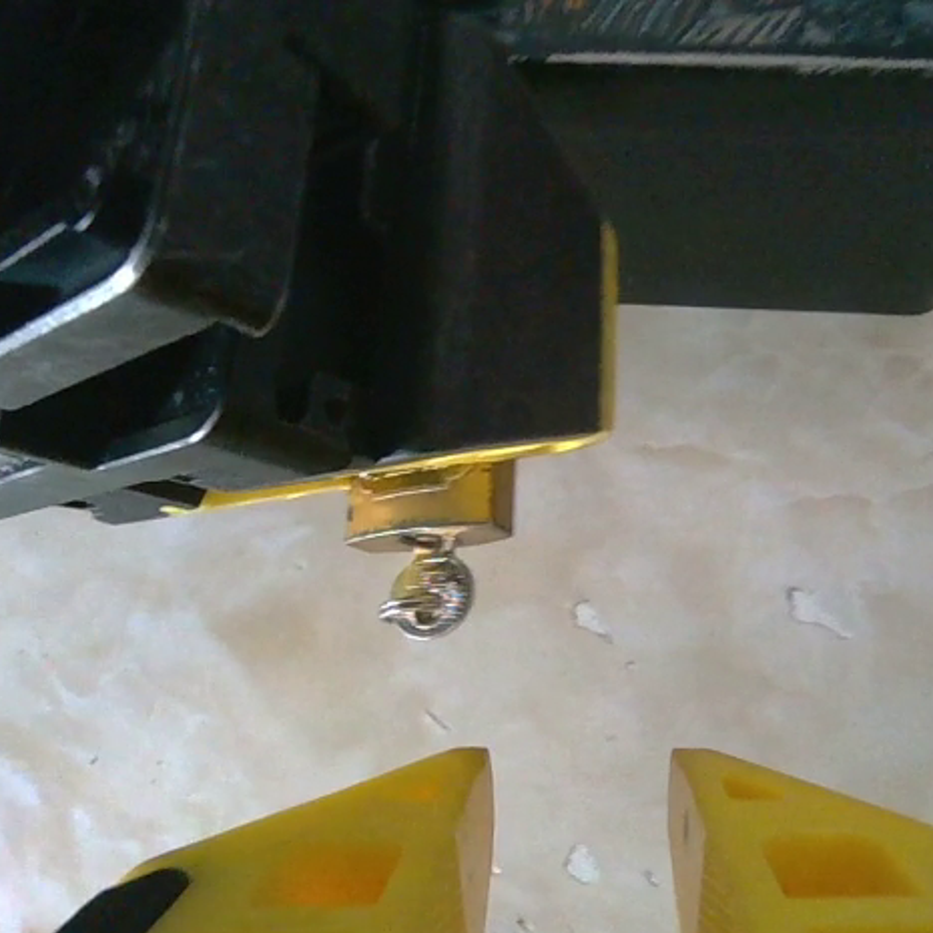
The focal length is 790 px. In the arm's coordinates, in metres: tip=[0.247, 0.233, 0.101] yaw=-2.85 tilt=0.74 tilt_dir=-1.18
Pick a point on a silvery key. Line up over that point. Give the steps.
Silvery key: at (424, 596)
Going straight down, the gripper lands at: (613, 756)
Gap right in the picture ≈ -0.027 m
Gap up in the picture ≈ 0.027 m
Picture right, in the arm's axes = (cos(yaw), sin(yaw)) = (cos(-2.85), sin(-2.85)) = (-0.958, -0.287)
Picture up, in the arm's axes = (-sin(yaw), cos(yaw)) = (0.287, -0.958)
Move = gap right * picture right + gap up * picture up = -0.027 * (-0.958, -0.287) + 0.027 * (0.287, -0.958) = (0.034, -0.018) m
New position = tip + move = (0.247, 0.233) + (0.034, -0.018) = (0.281, 0.215) m
Length of the move = sqrt(0.034^2 + (-0.018)^2) = 0.038 m
Lined up before the move (within 0.02 m)? 0.038 >= 0.02, so no
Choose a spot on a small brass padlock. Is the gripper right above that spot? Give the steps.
Small brass padlock: at (430, 502)
Going straight down, the gripper lands at: (613, 756)
Gap right in the picture ≈ -0.025 m
Gap up in the picture ≈ 0.041 m
Picture right, in the arm's axes = (cos(yaw), sin(yaw)) = (cos(-2.85), sin(-2.85)) = (-0.958, -0.287)
Picture up, in the arm's axes = (-sin(yaw), cos(yaw)) = (0.287, -0.958)
Move = gap right * picture right + gap up * picture up = -0.025 * (-0.958, -0.287) + 0.041 * (0.287, -0.958) = (0.036, -0.032) m
New position = tip + move = (0.247, 0.233) + (0.036, -0.032) = (0.283, 0.201) m
Length of the move = sqrt(0.036^2 + (-0.032)^2) = 0.048 m
Lined up (within 0.02 m)? 0.048 >= 0.02, so no
